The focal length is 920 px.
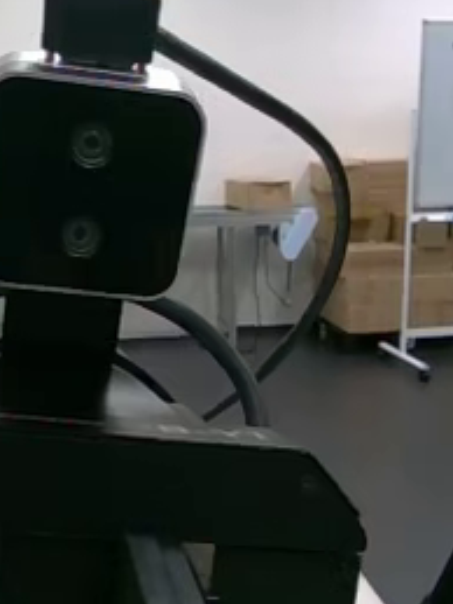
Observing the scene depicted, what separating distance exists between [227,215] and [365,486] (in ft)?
6.049

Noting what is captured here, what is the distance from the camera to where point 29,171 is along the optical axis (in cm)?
16.8

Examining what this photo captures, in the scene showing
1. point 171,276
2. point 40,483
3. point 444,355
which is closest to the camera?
point 40,483

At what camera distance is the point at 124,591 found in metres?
0.154

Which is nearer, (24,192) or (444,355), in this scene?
(24,192)

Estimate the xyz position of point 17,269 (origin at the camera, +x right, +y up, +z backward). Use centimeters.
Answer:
(-4.0, 0.6, -17.4)

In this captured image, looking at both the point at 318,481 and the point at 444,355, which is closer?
the point at 318,481

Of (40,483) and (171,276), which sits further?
(171,276)

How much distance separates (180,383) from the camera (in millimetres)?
4282

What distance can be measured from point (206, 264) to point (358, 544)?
4.745 metres

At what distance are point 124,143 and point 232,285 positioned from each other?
4.750 m

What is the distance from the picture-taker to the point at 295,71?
15.929 ft

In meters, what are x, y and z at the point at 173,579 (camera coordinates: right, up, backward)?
(-0.008, -0.044, -0.143)

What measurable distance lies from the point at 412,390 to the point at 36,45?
2.483 meters

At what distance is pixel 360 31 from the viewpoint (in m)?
4.912

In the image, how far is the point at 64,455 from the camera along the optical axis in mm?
158

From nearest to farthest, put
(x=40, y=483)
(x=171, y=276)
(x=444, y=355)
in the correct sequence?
(x=40, y=483)
(x=171, y=276)
(x=444, y=355)

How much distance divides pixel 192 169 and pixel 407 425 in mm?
3727

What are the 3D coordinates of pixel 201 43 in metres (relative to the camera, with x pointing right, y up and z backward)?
(-0.133, 1.302, -4.750)

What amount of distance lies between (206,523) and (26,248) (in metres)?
0.062

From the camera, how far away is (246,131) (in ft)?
15.810

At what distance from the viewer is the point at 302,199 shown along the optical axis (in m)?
4.900

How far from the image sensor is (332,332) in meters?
5.113
